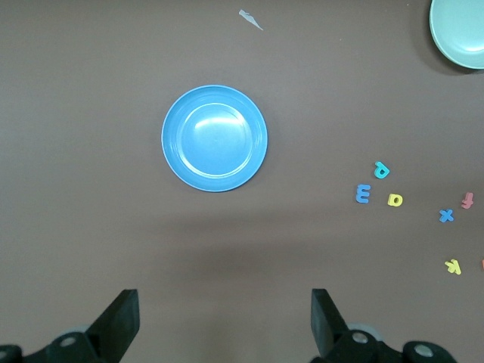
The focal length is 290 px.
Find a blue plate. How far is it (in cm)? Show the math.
Pixel: (214, 131)
Endpoints: (190, 185), (238, 90)
Size in pixels = √((238 - 190)² + (185 - 90)²) = 106 px
Real size ≈ 19.7 cm
Depth = focal length · real size / size in pixels = 290 · 19.7 / 106 = 53.9 cm
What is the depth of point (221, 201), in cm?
58.4
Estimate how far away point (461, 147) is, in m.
0.57
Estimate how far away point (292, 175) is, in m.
0.58
